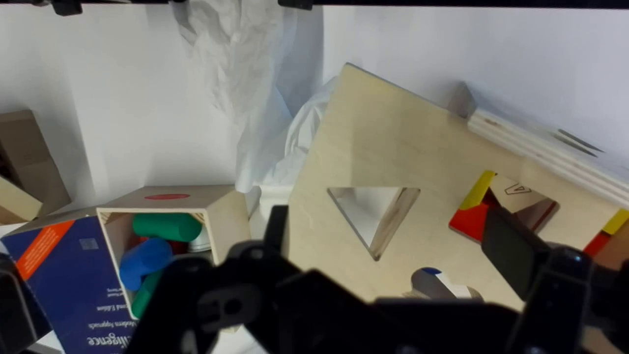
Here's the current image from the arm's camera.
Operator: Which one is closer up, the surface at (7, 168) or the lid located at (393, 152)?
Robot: lid located at (393, 152)
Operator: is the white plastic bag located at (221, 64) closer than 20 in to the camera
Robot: yes
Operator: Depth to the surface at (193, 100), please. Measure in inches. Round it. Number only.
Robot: 14
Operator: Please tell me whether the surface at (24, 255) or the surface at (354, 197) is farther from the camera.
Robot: surface at (24, 255)
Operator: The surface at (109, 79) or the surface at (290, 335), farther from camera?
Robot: surface at (109, 79)
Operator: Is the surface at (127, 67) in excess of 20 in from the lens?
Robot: no
